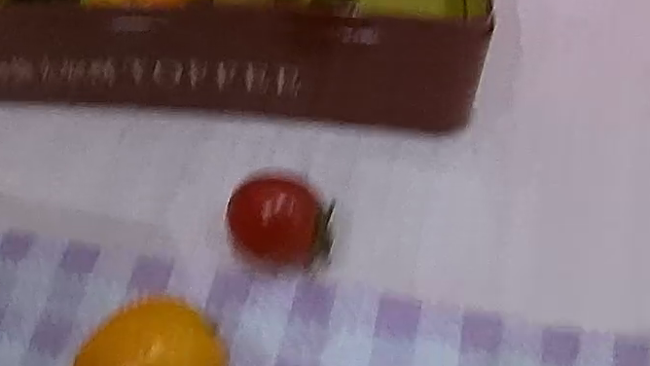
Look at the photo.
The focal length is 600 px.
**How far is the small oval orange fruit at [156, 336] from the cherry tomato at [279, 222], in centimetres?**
4.7 centimetres

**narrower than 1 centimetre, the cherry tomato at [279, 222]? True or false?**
false

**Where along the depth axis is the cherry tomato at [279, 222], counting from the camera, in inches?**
6.5 inches

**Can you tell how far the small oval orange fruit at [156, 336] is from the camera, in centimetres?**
14.2 centimetres

